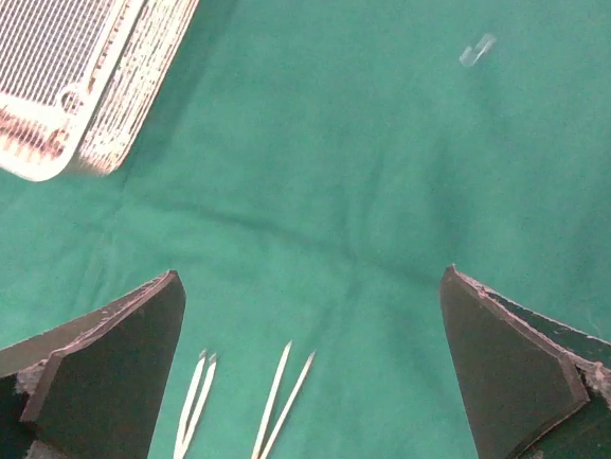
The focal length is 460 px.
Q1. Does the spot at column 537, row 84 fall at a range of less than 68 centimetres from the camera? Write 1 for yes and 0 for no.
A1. 1

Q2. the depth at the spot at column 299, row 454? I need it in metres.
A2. Approximately 0.310 metres

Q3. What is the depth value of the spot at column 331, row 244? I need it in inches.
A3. Approximately 12.3 inches

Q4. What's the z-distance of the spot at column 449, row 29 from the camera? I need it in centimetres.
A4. Approximately 30.6 centimetres

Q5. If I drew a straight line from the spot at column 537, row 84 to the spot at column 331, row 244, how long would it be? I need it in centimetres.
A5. Approximately 17.0 centimetres

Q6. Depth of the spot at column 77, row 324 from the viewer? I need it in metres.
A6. Approximately 0.100 metres

